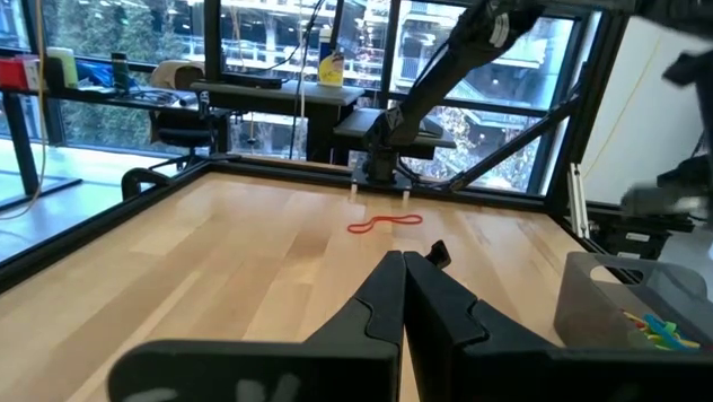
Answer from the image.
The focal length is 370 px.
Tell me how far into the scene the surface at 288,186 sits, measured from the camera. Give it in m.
From where the picture was taken, the surface at 288,186 is about 0.74 meters away.
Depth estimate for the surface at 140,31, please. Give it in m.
In camera coordinates, the surface at 140,31 has a depth of 3.12 meters.
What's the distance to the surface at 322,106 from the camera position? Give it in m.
The camera's distance to the surface at 322,106 comes out to 1.08 meters.
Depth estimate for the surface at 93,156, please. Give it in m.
In this image, the depth of the surface at 93,156 is roughly 3.62 meters.
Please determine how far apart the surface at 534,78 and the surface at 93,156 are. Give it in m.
Between the surface at 534,78 and the surface at 93,156, the distance is 4.10 meters.
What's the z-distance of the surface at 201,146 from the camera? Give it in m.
The camera's distance to the surface at 201,146 comes out to 2.42 meters.
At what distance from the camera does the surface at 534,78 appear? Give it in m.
Seen from the camera, the surface at 534,78 lies at a depth of 2.79 meters.
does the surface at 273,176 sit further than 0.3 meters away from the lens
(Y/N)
Y.
